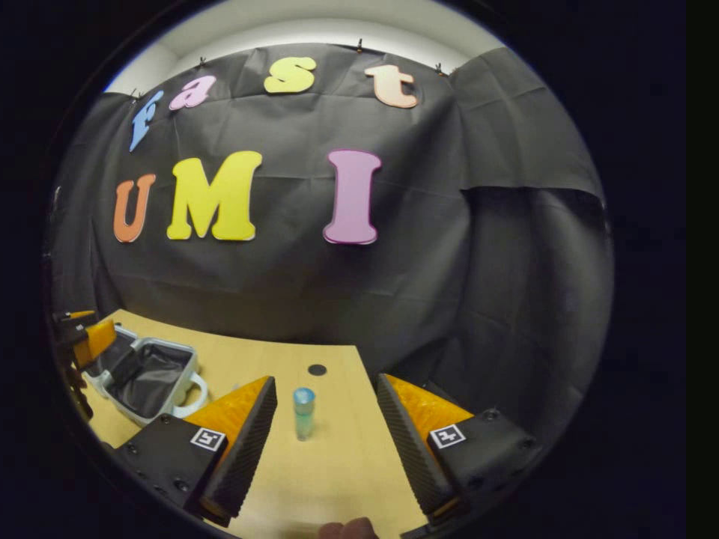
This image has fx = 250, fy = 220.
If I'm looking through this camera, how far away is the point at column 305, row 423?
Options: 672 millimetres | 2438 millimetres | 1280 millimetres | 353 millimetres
353 millimetres
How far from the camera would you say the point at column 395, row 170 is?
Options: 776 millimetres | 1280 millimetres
776 millimetres
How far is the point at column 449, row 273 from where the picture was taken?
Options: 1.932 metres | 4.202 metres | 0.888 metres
0.888 metres
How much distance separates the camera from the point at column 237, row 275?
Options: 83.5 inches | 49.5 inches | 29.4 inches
29.4 inches
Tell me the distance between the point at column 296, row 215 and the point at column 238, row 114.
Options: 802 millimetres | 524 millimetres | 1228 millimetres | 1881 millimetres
524 millimetres
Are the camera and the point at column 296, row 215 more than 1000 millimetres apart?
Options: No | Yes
No
